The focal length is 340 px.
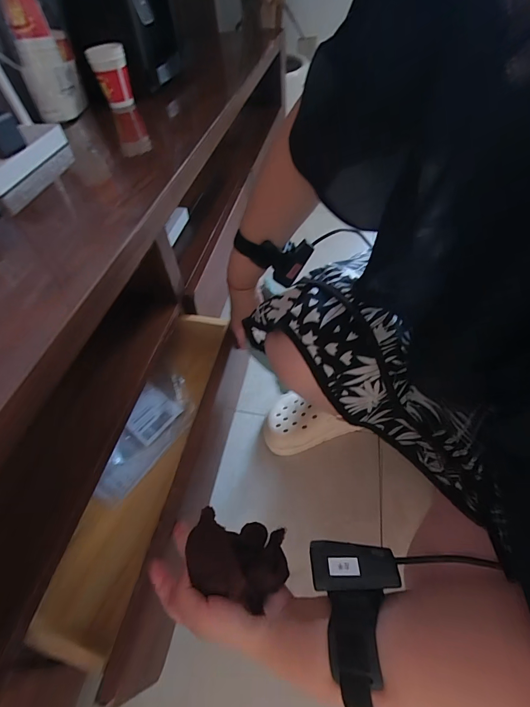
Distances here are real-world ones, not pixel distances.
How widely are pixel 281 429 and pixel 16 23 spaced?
89.9cm

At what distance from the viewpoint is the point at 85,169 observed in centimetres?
74.1

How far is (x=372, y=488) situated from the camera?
0.664 metres

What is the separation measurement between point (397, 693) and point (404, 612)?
4.6 centimetres

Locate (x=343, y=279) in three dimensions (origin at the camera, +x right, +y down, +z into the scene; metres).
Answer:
(0.075, -0.073, 0.323)

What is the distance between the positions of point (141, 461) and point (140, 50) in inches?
33.83

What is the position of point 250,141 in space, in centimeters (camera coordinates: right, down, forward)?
(-6.1, -92.4, 138.7)

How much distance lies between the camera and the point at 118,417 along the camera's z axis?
48.7cm

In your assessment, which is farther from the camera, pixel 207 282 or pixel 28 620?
pixel 207 282

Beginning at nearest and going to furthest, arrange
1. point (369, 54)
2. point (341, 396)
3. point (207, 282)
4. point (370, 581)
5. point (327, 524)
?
point (369, 54)
point (370, 581)
point (341, 396)
point (327, 524)
point (207, 282)

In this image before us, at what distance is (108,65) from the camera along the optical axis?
0.646m

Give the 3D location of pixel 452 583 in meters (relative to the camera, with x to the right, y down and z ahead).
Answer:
(0.151, 0.185, 0.300)

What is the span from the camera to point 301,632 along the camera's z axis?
292 mm

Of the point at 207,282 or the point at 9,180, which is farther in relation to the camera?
the point at 207,282

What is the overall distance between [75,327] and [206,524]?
0.750ft

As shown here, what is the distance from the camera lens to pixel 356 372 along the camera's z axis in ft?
1.044

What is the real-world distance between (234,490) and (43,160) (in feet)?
2.268

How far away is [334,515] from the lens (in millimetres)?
652

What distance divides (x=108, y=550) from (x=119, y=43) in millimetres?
946

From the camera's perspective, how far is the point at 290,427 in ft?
2.184

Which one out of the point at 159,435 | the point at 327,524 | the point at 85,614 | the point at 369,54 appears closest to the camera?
the point at 369,54

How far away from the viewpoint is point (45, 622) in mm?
450

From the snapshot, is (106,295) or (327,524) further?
(327,524)
